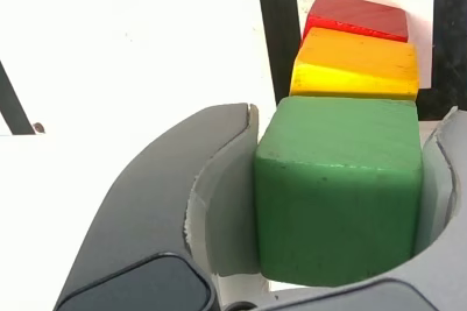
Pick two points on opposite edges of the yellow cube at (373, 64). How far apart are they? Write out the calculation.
Actual size ≈ 4.1 cm
Edges: (296, 61), (417, 66)
Size in pixels = √((417 − 296)² + (66 − 61)²) = 121 px
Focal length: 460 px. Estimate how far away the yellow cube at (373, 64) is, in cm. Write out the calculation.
Depth = focal length × actual size ÷ size in pixels = 460 × 4.1 ÷ 121 = 15.6 cm
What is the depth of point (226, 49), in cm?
23.8
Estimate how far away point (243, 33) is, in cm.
23.1
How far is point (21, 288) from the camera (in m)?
0.415
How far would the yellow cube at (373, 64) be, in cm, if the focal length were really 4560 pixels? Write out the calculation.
Depth = focal length × actual size ÷ size in pixels = 4560 × 4.1 ÷ 121 = 154.5 cm
